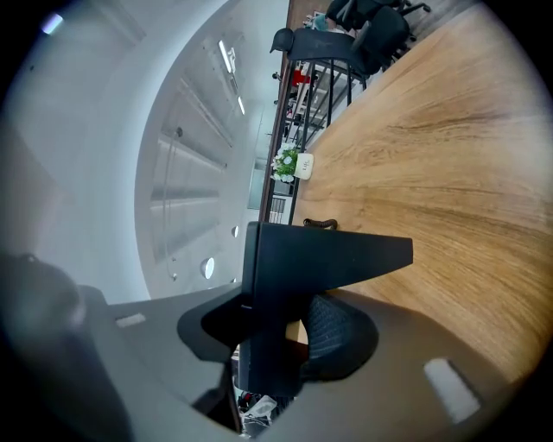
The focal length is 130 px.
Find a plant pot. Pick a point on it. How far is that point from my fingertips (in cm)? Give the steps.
Where the fingertips would meet: at (270, 281), depth ≈ 10.7 cm
Plant pot: at (304, 166), depth ≈ 56.1 cm
Ahead = object depth - fingertip depth = 56.1 - 10.7 = 45.4 cm
Right of the fingertips ≈ 12.6 cm
Down from the fingertips ≈ -29.7 cm
Distance = √(ahead² + right² + down²) = √(45.4² + 12.6² + (-29.7)²) = 55.7 cm
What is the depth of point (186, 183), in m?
2.98
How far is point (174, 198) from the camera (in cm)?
266.3
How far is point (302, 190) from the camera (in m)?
0.70
